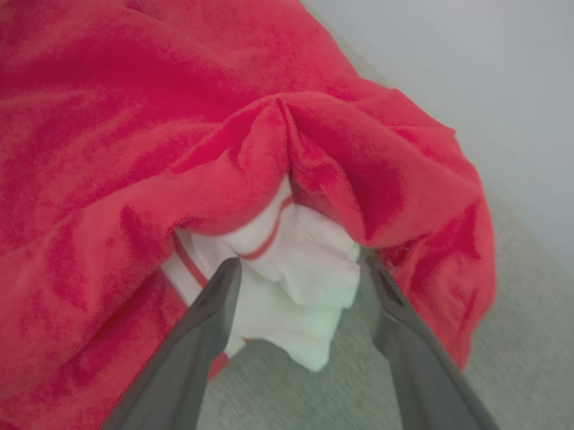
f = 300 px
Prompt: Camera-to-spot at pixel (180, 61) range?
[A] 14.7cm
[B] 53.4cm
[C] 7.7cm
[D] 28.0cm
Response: A

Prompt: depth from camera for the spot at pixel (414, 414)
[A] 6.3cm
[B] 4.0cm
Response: A

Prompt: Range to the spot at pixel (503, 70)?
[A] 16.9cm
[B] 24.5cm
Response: B

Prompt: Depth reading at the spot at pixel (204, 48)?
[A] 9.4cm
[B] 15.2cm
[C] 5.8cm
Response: B

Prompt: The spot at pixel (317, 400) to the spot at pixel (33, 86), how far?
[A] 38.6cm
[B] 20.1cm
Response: B

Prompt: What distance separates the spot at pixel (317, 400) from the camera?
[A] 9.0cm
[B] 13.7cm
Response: B

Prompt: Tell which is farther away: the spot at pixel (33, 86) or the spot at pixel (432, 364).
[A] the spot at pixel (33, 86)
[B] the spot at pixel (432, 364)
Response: A

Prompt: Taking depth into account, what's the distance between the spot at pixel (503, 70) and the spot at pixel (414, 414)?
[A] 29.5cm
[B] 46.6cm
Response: A

